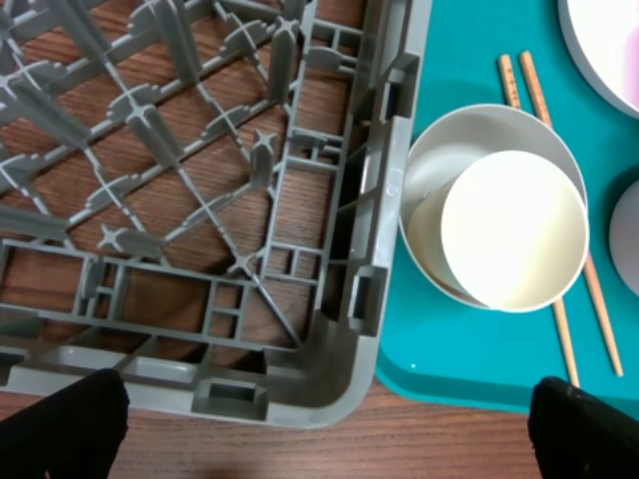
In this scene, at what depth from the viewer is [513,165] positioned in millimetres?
201

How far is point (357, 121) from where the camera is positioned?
0.264 metres

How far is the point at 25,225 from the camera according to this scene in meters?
0.204

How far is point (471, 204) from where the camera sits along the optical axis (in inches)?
7.90

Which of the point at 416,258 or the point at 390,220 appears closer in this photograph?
the point at 390,220

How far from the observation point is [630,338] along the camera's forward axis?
30.6 cm

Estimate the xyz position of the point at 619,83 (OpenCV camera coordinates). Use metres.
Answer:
(0.218, -0.114, 0.305)

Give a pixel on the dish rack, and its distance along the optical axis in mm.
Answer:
(171, 200), 265 mm

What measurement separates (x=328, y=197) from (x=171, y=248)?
0.101 metres

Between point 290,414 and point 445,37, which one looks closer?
point 290,414

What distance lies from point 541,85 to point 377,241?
216mm

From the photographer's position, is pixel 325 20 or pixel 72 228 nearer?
pixel 72 228

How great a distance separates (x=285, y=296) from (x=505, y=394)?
158mm

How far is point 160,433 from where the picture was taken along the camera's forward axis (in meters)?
0.258

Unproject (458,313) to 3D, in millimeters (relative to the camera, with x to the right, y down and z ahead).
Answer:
(93, 49, 287)

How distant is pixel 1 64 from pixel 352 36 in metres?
0.202

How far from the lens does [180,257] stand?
0.263m

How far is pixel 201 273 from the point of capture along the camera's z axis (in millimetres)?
249
